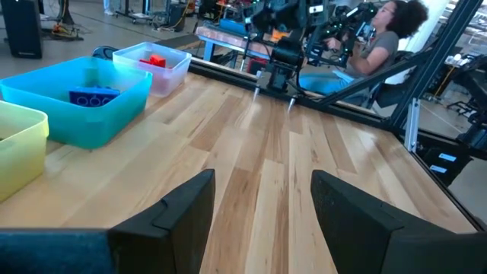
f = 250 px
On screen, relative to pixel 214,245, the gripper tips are higher.
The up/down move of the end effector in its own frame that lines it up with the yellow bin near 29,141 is 2.7 centimeters down.
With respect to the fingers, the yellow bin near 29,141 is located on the left.
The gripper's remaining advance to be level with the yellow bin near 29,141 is 12.5 centimeters.
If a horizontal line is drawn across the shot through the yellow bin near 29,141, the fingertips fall below it.
